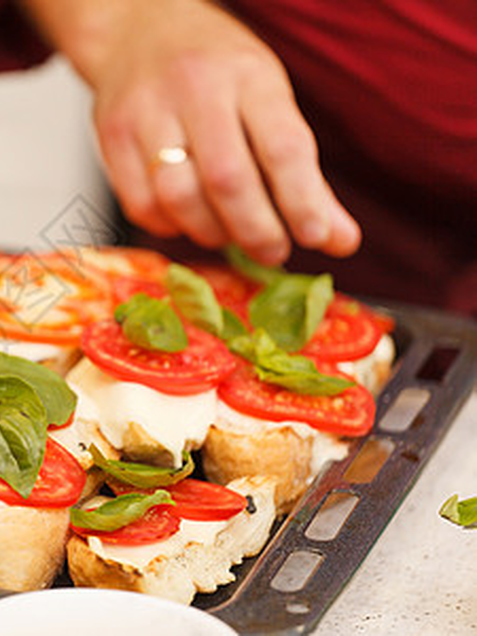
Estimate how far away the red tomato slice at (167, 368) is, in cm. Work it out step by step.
Endpoints: (82, 350), (237, 362)
Physical size ~ 6.5 cm
Apparent size = sqrt((237 - 82)**2 + (362 - 350)**2) = 155 px
Focal length ~ 2240 px
Depth = focal length * physical size / apparent size = 2240 * 6.5 / 155 = 93.9 cm
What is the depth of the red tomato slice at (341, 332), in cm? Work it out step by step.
Endpoints: (358, 301), (322, 361)
Physical size ~ 3.2 cm
Apparent size = sqrt((358 - 322)**2 + (361 - 301)**2) = 70 px
Depth = focal length * physical size / apparent size = 2240 * 3.2 / 70 = 102.4 cm
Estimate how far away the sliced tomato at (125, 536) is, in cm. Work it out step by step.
Endpoints: (71, 535), (172, 512)
Physical size ~ 3.9 cm
Apparent size = sqrt((172 - 71)**2 + (535 - 512)**2) = 104 px
Depth = focal length * physical size / apparent size = 2240 * 3.9 / 104 = 84.0 cm
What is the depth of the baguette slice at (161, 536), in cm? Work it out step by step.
Endpoints: (70, 580), (275, 487)
Physical size ~ 8.5 cm
Apparent size = sqrt((275 - 70)**2 + (580 - 487)**2) = 225 px
Depth = focal length * physical size / apparent size = 2240 * 8.5 / 225 = 84.6 cm
